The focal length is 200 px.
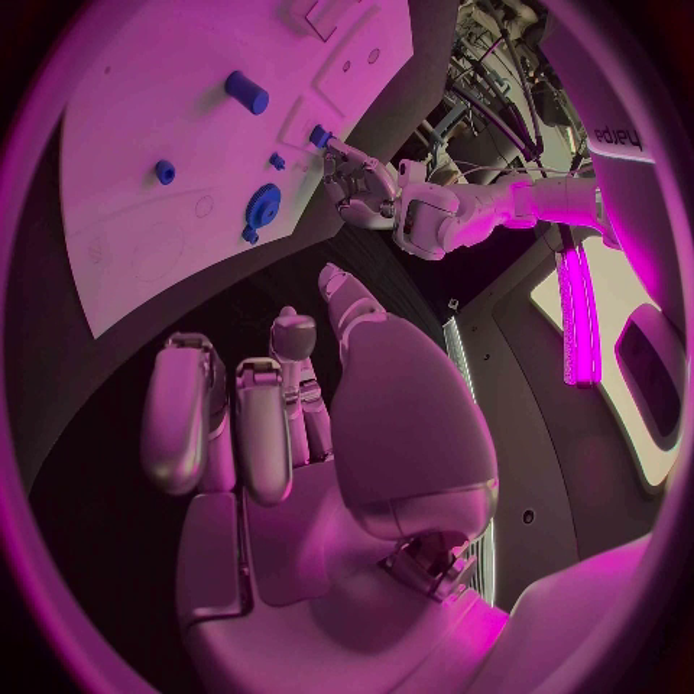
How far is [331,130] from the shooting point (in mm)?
226

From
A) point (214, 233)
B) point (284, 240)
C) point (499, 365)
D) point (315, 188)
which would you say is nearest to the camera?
point (214, 233)

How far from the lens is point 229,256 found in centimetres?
26.7

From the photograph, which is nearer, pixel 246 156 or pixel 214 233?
pixel 246 156

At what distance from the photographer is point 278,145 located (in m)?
0.182

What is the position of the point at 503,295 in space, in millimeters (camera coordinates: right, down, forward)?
(2005, -503, 1886)

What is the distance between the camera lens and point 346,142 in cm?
29.2

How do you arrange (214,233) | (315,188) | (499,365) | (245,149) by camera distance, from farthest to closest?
1. (499,365)
2. (315,188)
3. (214,233)
4. (245,149)

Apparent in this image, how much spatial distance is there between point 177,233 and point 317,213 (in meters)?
0.381

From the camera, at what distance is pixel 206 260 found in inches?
8.76

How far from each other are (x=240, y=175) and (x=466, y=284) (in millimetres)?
2848

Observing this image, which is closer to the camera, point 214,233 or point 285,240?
point 214,233

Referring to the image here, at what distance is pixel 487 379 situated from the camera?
153.8 cm

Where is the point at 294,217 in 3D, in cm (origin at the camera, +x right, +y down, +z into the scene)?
(-10.0, -21.6, 36.7)

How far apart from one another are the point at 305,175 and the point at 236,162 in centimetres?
16.1

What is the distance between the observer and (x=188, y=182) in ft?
0.386

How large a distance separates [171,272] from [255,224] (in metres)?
0.130

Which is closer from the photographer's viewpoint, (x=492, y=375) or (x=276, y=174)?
(x=276, y=174)

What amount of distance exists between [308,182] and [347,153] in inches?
4.13

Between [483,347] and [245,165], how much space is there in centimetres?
230.0

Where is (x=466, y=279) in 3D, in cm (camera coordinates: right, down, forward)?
(169.5, -72.8, 227.9)

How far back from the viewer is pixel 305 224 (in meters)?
0.457

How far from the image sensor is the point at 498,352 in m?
1.591
